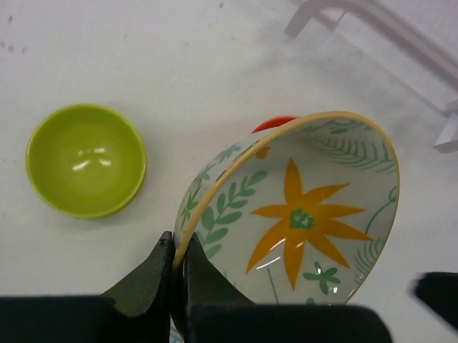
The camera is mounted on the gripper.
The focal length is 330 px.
What's the minimum gripper opening that fits around the yellow-green bowl at pixel [86, 156]? Give it in inches. A rough figure will do. 4
How far does the yellow-green bowl at pixel [86, 156] sit from the cream flower-pattern bowl at pixel [289, 210]? Give it in inches. A rough figure will do. 10
